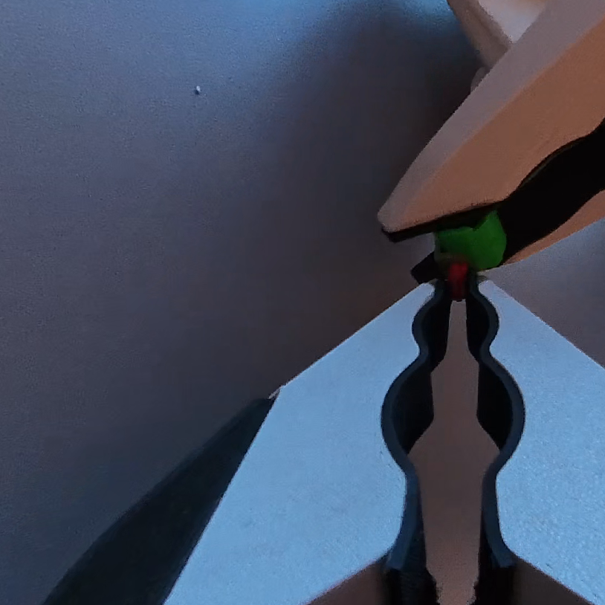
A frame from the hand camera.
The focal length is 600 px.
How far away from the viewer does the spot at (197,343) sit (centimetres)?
14.1 centimetres
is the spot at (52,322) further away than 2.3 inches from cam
yes
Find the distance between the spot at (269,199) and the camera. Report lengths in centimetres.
15.7 centimetres
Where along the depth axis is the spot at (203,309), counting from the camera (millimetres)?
143 millimetres
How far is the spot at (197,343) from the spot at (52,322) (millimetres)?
27 millimetres
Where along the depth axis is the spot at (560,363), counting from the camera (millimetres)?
95 millimetres
